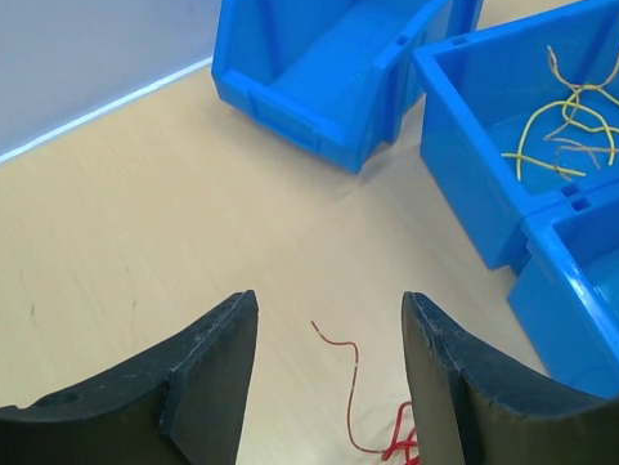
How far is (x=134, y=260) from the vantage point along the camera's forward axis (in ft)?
1.37

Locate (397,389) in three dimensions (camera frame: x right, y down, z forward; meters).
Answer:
(0.062, 0.111, 0.349)

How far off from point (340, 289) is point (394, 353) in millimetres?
65

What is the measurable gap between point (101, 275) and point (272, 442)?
0.19 m

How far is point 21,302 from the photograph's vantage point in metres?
0.41

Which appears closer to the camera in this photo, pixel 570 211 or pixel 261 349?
pixel 570 211

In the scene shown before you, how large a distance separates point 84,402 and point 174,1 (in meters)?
0.47

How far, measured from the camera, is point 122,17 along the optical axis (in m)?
0.45

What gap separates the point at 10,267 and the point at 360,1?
1.392ft

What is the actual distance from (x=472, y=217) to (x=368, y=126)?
10.6 centimetres

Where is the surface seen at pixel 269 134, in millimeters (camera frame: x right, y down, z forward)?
(-36, -90, 471)

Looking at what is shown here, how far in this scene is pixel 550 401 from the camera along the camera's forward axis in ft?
0.22

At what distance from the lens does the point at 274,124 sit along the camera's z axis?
0.44 m

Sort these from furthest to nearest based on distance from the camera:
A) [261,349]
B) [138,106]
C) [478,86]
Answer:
[138,106]
[478,86]
[261,349]

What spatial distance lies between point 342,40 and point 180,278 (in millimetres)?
295

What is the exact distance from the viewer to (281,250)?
16.19 inches

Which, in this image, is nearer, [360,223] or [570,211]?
[570,211]

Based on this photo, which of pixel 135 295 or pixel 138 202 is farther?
pixel 138 202

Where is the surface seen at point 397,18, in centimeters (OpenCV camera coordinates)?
(9.3, -22.6, 53.2)

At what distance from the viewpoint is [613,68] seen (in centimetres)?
43.9

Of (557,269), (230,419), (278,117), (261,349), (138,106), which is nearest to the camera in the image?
(230,419)

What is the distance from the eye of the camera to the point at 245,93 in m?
0.43

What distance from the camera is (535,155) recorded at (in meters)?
0.43
